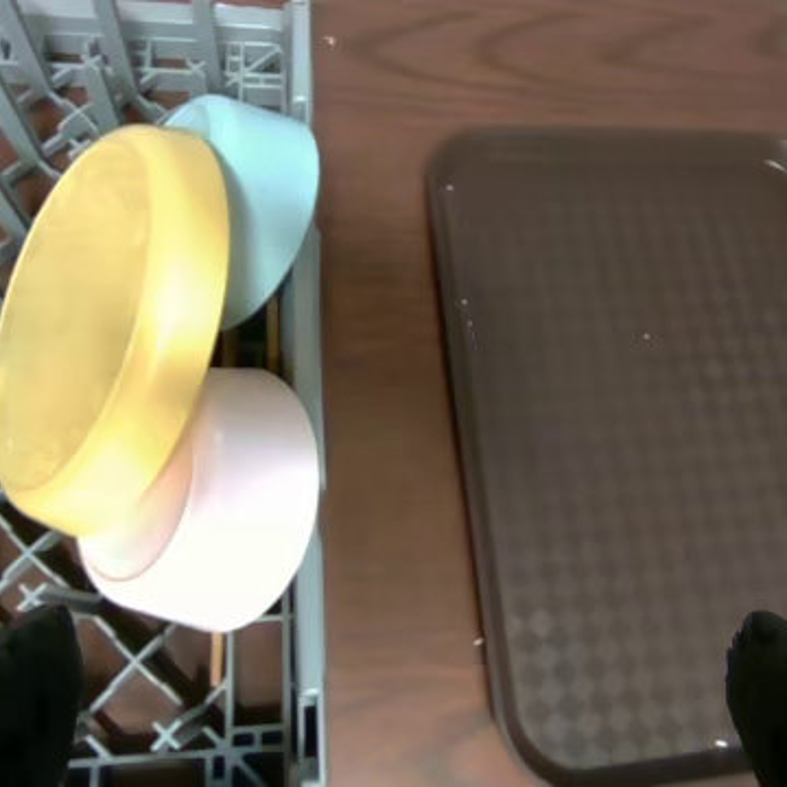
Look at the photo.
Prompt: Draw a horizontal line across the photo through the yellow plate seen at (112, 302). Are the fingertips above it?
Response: No.

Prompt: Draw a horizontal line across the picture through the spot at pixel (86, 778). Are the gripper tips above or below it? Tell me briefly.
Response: The gripper tips appear above the spot at pixel (86, 778) in the picture.

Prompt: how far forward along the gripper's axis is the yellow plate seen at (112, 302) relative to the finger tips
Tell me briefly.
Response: 178 millimeters ahead.

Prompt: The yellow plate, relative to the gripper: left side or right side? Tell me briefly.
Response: Left, I think.

